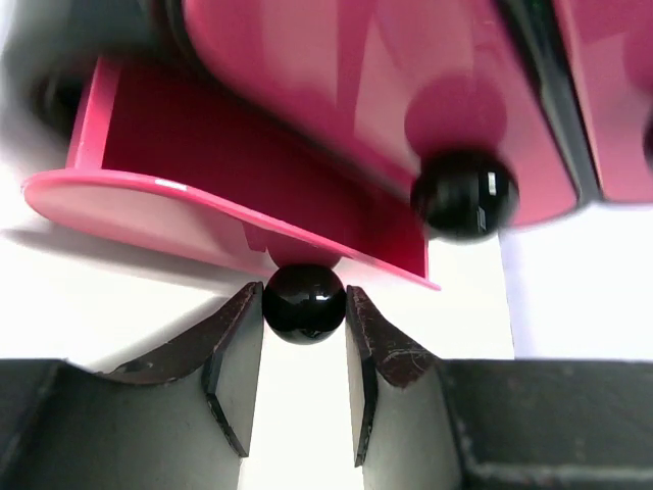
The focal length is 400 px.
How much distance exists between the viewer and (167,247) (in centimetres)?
12.5

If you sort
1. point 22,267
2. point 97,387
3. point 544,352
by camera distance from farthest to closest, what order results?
point 544,352
point 22,267
point 97,387

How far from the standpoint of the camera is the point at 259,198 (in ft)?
0.502

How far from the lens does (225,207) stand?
94 millimetres

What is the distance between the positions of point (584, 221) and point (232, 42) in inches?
22.41

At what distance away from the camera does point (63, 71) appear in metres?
0.100

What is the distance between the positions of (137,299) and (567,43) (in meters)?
0.132

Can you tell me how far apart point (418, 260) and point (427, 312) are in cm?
12.6

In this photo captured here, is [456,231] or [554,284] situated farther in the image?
[554,284]

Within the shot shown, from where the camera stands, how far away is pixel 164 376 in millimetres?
67

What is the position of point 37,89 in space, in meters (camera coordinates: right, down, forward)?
(-0.076, -0.043, 0.107)

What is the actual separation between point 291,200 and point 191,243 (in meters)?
0.057

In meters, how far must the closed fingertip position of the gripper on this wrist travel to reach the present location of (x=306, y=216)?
0.039

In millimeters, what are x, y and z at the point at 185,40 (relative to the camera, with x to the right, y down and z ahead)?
(-27, -43, 81)

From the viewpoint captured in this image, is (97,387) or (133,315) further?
(133,315)

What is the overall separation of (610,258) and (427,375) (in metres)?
0.573

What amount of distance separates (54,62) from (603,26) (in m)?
0.118

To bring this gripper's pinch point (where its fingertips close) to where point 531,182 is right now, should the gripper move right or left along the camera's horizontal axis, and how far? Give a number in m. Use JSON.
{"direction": "right", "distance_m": 0.078}

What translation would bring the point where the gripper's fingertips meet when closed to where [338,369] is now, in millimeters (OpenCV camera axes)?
(16, 46, 61)

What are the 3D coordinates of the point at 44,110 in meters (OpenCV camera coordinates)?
(-0.078, -0.039, 0.113)

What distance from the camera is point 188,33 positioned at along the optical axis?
0.260 ft

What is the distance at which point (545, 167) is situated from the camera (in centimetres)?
12.5

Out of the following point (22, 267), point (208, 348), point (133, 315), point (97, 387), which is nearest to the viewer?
point (97, 387)

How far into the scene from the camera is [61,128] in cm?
11.8

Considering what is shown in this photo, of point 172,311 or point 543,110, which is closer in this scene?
point 543,110

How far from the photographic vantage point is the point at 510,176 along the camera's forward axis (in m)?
0.108

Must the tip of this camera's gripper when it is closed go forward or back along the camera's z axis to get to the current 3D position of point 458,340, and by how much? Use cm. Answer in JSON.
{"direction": "forward", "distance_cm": 20.4}
